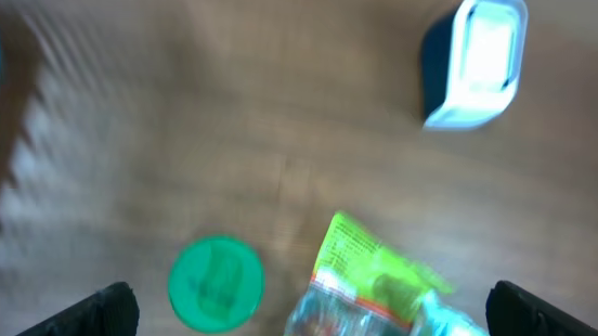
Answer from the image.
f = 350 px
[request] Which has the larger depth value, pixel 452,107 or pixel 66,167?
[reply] Between pixel 66,167 and pixel 452,107, the one that lies farther from the camera is pixel 452,107.
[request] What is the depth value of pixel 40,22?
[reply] The distance from the camera to pixel 40,22 is 12.5in.
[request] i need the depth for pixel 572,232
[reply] Looking through the camera, pixel 572,232 is about 18.0in away.
